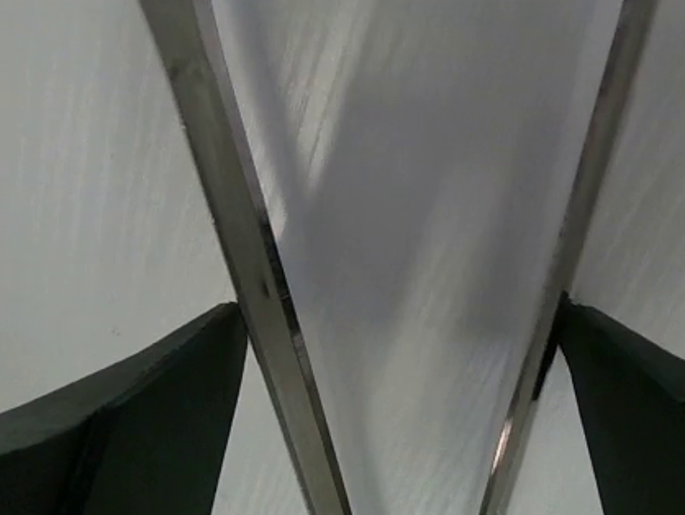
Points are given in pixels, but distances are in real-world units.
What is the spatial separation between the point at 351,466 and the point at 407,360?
0.037 metres

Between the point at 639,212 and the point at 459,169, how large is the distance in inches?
1.60

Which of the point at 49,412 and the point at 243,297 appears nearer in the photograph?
the point at 49,412

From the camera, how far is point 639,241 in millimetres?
135

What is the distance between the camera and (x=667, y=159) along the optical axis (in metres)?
0.128

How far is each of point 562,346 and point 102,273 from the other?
4.63 inches

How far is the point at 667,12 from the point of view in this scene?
0.389 feet

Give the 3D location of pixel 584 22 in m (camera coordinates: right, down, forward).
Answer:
(0.049, -0.048, 0.123)

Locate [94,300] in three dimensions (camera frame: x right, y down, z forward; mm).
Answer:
(-65, 11, 176)

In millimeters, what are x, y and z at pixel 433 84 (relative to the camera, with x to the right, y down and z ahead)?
(20, -37, 135)

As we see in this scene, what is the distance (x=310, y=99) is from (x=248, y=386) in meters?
0.077

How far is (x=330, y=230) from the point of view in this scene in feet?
0.500

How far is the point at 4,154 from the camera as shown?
167mm

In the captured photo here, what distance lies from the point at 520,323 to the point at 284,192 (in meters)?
0.064

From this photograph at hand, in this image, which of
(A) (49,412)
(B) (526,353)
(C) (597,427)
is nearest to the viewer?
(A) (49,412)

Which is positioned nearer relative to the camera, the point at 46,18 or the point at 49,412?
the point at 49,412

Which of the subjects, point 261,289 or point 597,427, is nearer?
point 597,427

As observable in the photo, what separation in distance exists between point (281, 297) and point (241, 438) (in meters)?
0.045

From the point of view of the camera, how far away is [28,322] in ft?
0.602

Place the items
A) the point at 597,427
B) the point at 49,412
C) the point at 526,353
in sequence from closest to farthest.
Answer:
the point at 49,412, the point at 597,427, the point at 526,353

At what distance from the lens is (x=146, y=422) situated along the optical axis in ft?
0.328

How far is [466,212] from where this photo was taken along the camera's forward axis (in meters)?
0.143

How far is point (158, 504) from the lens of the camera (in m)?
0.105
